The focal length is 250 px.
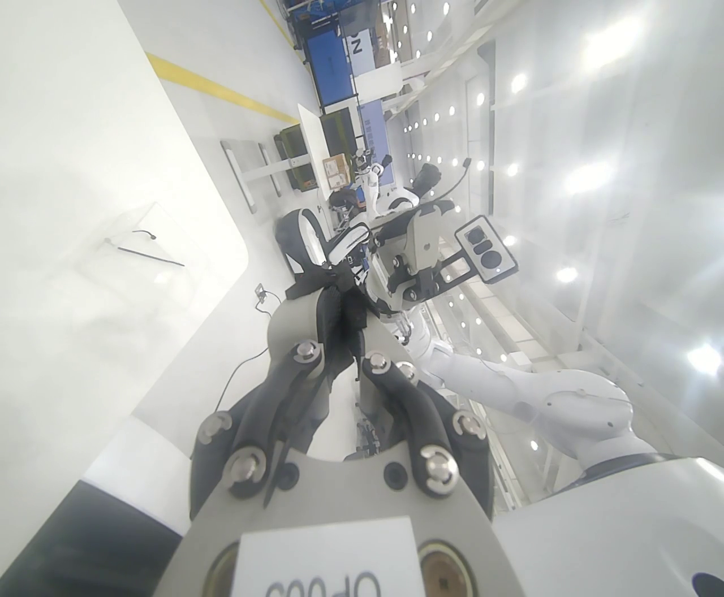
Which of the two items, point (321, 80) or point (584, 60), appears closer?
point (584, 60)

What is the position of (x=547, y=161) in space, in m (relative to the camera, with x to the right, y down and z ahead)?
(3.024, -2.055, 3.834)

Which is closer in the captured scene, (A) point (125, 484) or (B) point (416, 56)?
(A) point (125, 484)

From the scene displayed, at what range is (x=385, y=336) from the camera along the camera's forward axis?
104mm

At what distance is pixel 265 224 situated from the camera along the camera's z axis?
209.6 cm

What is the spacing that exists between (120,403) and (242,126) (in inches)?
96.76

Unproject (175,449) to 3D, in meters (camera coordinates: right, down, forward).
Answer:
(-0.426, 0.376, 0.621)

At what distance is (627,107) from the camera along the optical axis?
2.740 metres

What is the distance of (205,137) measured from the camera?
5.134ft

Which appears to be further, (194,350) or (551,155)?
(551,155)

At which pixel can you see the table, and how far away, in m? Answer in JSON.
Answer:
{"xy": [85, 225], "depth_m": 0.246}

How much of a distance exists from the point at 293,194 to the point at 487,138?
441.3cm

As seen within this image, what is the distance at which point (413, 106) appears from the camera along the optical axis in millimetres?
6026

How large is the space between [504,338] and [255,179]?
532.4 cm

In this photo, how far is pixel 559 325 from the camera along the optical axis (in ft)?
14.111

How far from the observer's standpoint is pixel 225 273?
0.440m

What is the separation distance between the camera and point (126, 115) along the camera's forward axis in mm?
317

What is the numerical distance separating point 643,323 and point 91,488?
15.925 ft

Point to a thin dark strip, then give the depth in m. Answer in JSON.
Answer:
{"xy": [151, 256], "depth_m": 0.309}
